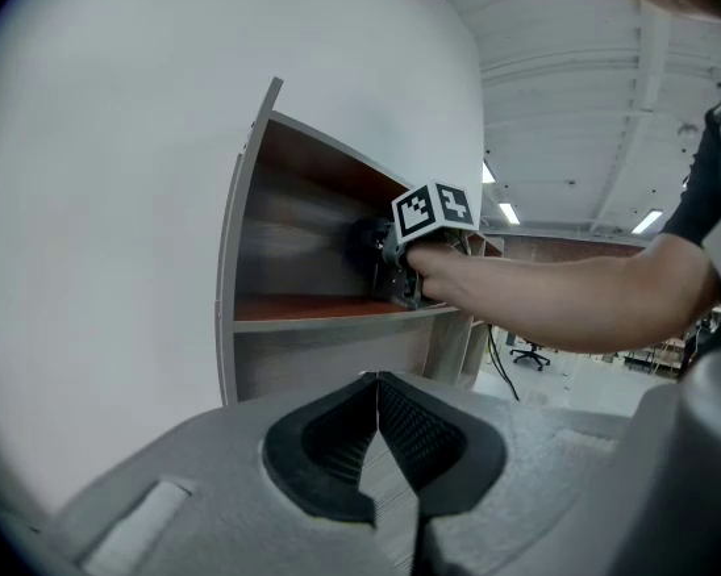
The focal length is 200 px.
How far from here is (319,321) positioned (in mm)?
243

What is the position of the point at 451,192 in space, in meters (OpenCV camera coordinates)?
(0.113, -0.120, 0.217)

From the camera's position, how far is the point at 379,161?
414 mm

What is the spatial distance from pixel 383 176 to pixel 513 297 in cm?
23.7

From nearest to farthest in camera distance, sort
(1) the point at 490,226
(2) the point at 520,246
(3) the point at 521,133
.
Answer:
(3) the point at 521,133, (2) the point at 520,246, (1) the point at 490,226

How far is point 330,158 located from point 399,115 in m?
0.37

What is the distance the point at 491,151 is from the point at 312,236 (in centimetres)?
306.3

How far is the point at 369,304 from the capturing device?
1.186 ft

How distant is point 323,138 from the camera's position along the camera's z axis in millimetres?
194

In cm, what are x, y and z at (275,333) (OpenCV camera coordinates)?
(-15.1, 8.1, 34.3)

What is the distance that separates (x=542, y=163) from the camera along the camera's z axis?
5.895 ft

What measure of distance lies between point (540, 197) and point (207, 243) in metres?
4.56

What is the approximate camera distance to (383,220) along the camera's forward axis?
35.8 centimetres

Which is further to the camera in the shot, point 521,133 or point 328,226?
point 521,133

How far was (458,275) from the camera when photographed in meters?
0.21

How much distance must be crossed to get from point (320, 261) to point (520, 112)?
259.3 cm

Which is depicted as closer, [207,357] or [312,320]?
[312,320]

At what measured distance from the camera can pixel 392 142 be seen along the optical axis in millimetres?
425

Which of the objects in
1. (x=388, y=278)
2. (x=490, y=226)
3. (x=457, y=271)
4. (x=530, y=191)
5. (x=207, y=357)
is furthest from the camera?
(x=490, y=226)

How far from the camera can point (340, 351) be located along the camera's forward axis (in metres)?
0.45

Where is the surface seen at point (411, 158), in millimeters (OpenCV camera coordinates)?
(134, -359, 473)

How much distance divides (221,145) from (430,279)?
1.209 feet

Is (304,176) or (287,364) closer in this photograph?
(304,176)
